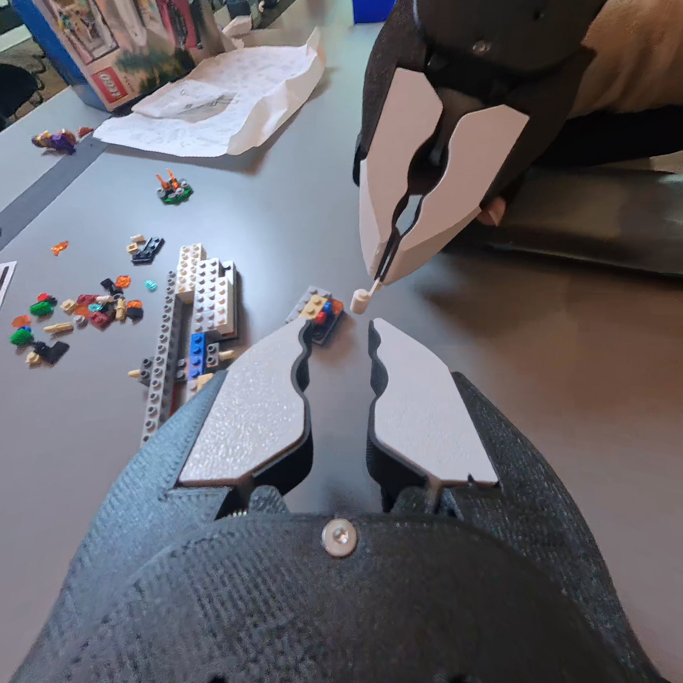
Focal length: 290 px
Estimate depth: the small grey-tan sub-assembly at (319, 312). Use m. 0.178
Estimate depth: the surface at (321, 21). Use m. 0.605
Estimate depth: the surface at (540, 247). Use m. 0.200
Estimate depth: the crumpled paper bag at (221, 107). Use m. 0.367
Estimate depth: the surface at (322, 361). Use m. 0.182
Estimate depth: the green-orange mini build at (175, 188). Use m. 0.277
